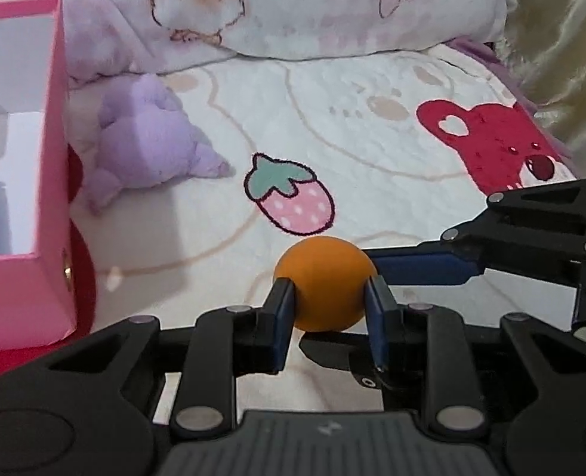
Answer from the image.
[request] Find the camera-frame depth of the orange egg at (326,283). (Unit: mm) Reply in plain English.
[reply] Looking through the camera, the orange egg at (326,283) is about 162 mm away.
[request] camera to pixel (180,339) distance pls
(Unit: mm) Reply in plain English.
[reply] Pixel (180,339) is at a depth of 100 mm.
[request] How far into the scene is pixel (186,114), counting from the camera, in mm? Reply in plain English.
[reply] The distance from the camera to pixel (186,114) comes out to 355 mm.
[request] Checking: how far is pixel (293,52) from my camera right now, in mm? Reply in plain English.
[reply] The z-distance from the camera to pixel (293,52) is 419 mm.
